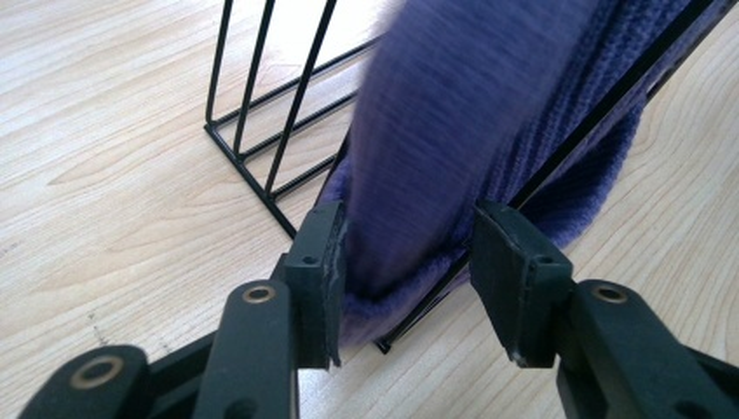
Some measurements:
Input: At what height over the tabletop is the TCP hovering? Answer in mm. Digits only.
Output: 76
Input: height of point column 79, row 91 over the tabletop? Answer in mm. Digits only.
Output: 0
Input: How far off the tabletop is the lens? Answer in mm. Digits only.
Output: 179
